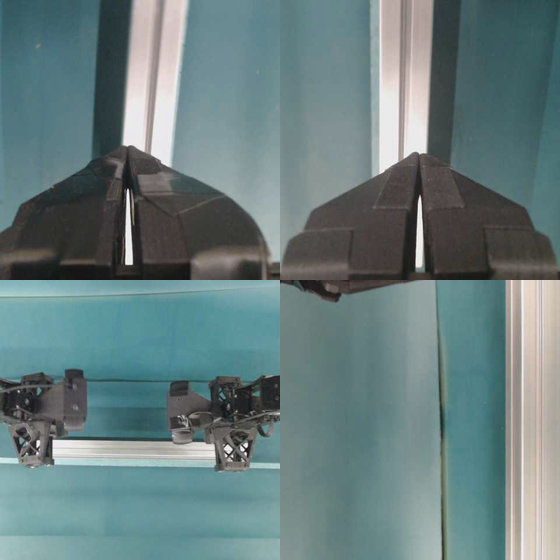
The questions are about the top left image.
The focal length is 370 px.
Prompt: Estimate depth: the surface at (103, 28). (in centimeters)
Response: 25.4 centimeters

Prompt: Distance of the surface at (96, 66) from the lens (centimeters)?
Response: 25.9 centimeters

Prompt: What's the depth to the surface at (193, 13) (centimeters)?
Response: 25.7 centimeters

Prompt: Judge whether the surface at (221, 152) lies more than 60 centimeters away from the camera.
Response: No

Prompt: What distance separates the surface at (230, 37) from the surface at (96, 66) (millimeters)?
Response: 97 millimeters

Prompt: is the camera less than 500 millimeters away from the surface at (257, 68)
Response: Yes

